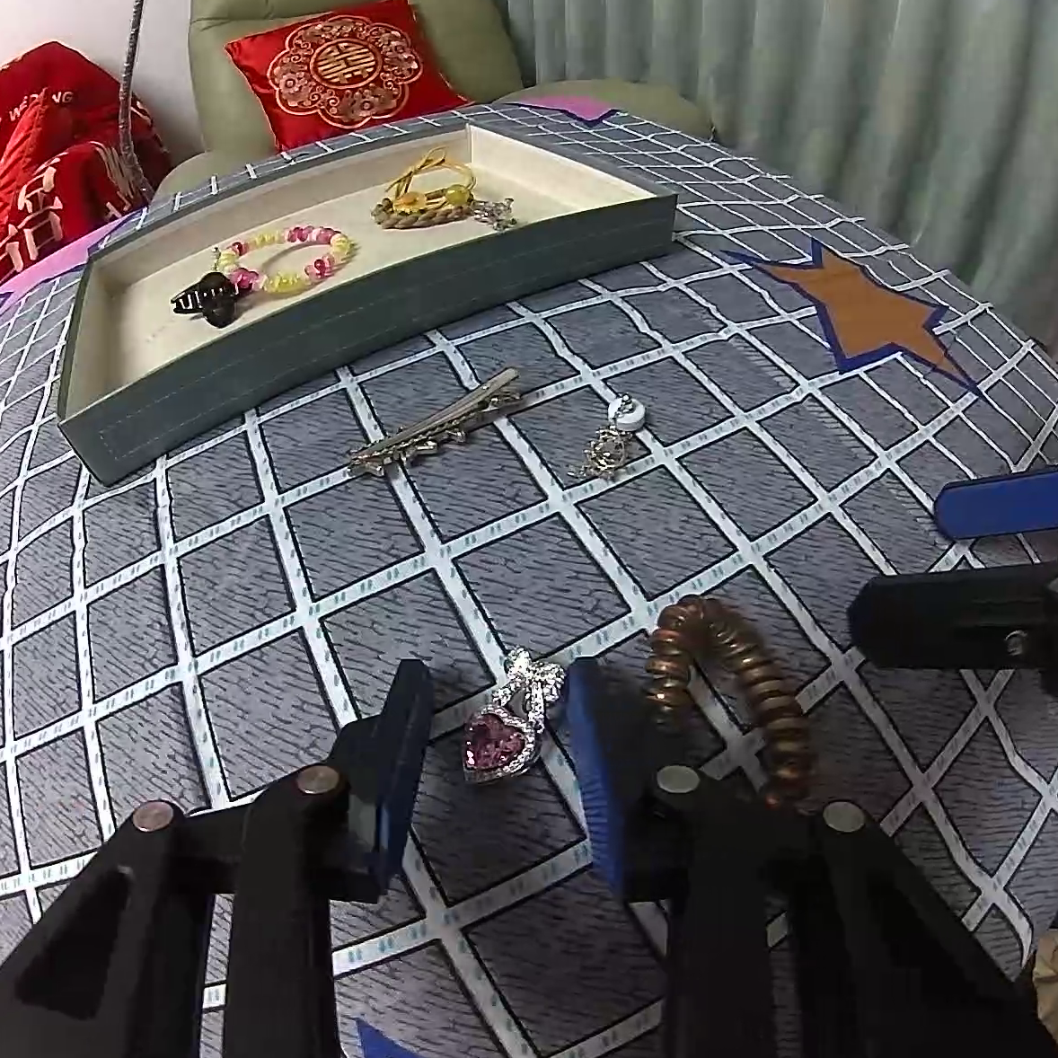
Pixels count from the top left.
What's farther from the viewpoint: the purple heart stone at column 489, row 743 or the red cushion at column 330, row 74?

The red cushion.

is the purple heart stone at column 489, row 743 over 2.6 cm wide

No.

